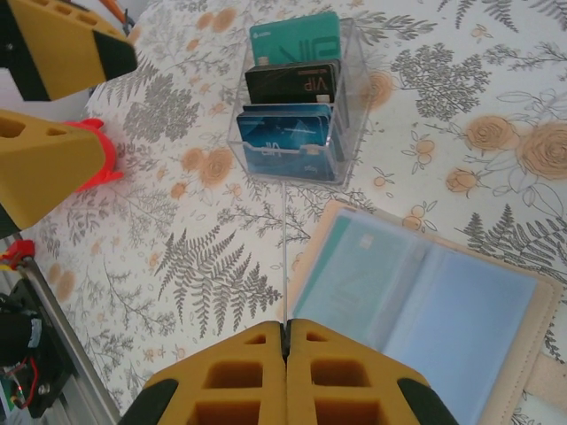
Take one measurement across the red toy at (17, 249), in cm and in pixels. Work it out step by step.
Physical size ≈ 4.0 cm
Opposite edges: (17, 240), (17, 266)
Apparent size = 266 - 240 = 26 px
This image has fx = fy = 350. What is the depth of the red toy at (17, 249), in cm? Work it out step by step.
Depth = focal length × physical size / apparent size = 350 × 4.0 / 26 = 53.8 cm
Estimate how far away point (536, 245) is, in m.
0.21
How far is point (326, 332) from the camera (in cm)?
8.2
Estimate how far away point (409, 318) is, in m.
0.23
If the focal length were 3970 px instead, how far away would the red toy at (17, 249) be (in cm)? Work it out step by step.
Depth = focal length × physical size / apparent size = 3970 × 4.0 / 26 = 610.8 cm
